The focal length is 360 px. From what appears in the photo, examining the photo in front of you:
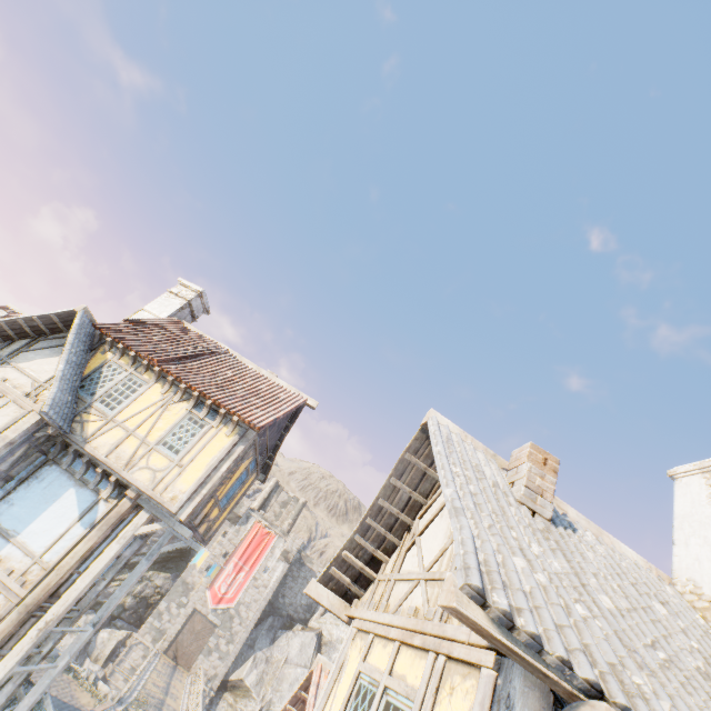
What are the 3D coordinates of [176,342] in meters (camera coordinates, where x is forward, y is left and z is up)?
(13.62, 6.88, 0.49)

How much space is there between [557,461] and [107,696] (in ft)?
83.1

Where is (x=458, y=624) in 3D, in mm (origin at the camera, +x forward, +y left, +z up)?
(3676, -1063, -2786)

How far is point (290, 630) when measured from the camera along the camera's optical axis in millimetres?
38625

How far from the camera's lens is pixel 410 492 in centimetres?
621

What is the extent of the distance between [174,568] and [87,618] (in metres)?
7.75

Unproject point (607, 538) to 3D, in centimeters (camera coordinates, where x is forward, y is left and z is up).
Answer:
(612, -433, -314)

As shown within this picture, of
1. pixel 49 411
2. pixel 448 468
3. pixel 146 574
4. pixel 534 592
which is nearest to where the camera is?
pixel 534 592

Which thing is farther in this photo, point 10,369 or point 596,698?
point 10,369

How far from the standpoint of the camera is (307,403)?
46.8ft

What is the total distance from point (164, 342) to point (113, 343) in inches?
65.3

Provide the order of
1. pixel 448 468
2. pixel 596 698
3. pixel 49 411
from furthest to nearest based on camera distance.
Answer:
1. pixel 49 411
2. pixel 448 468
3. pixel 596 698

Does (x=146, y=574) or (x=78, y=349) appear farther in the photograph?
(x=146, y=574)

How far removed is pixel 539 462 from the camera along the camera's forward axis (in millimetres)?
5523

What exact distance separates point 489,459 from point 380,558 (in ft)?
8.36

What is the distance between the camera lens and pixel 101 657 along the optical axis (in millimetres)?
31797

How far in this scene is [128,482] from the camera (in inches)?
380

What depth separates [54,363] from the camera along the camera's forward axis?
35.9ft

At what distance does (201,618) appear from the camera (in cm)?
3547

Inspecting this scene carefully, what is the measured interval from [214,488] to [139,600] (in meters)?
36.8

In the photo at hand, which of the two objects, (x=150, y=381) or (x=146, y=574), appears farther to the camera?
(x=146, y=574)

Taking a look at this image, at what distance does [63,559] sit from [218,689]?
3717 centimetres

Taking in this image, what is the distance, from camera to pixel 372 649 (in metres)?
4.92
